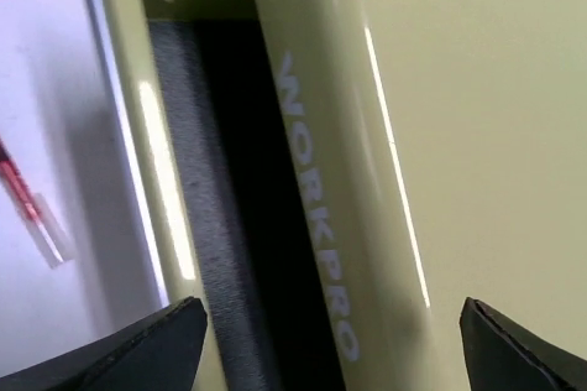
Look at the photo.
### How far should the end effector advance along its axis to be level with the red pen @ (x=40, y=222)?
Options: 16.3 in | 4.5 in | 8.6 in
4.5 in

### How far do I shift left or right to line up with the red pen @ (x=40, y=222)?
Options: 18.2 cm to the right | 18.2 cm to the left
18.2 cm to the left

